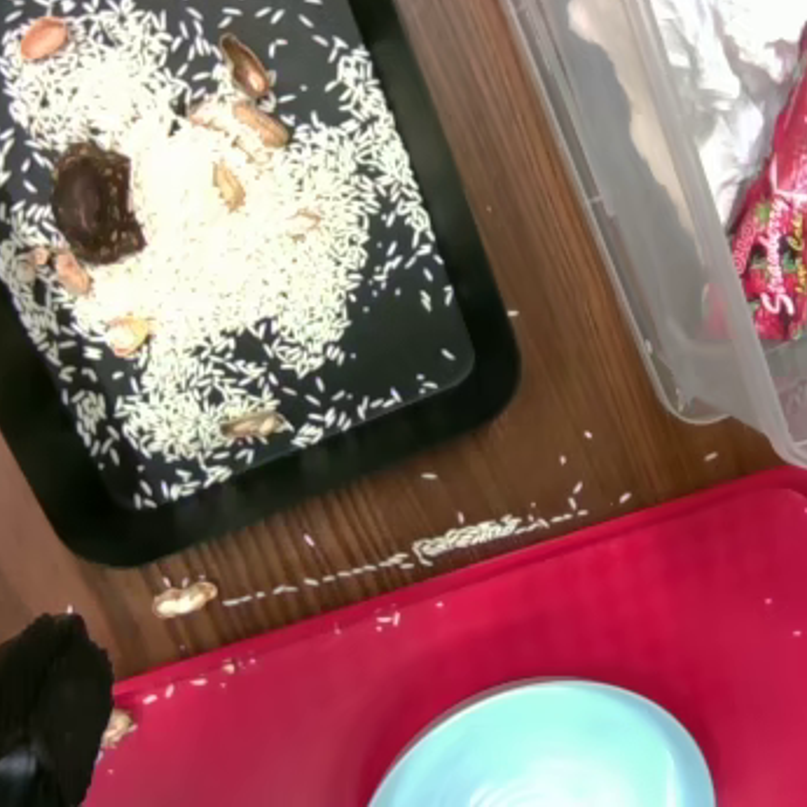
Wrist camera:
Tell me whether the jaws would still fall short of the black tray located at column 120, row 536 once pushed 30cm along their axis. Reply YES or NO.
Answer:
NO
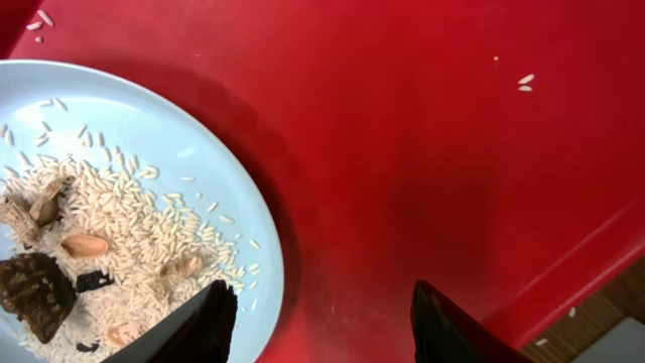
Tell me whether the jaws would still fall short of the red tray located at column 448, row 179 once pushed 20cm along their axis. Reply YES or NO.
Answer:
NO
